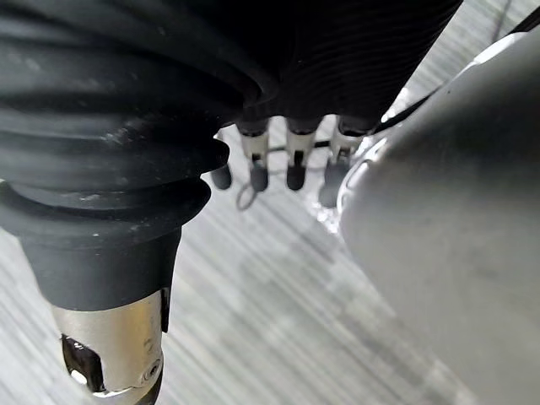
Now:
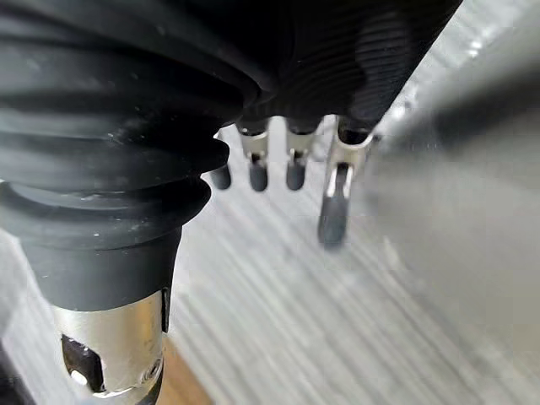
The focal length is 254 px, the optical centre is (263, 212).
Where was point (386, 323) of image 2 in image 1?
[343, 373]
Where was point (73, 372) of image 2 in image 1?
on the gripper
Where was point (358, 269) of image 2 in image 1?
[307, 319]
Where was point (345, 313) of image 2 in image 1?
[301, 370]
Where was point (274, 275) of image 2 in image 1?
[221, 340]
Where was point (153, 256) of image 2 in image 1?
on the gripper
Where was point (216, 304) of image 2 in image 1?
hidden
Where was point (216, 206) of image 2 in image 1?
hidden
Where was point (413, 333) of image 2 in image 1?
[371, 379]
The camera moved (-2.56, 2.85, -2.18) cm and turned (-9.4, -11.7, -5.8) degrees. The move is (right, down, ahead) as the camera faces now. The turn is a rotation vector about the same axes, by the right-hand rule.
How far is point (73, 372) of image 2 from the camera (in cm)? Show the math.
In image 1: it moves with the camera, so can't triangulate
Estimated depth ~ 6.3 cm
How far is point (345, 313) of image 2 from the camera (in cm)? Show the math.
In image 1: (301, 370)
Lens distortion: small
Corrected for the turn = (301, 370) rotated by (9.4, 11.7, 5.8) degrees = (337, 328)
Shift in y = 328 - 313 = 15 px
Pixels from centre = 328 - 212 = 116 px
Depth = (focal length * move down - pixels from centre * move ahead) / shift = (254 * 2.85 - 116 * (-2.18)) / 15 = (723.9 - (-252.88)) / 15 = 976.78 / 15 = 65.1 cm
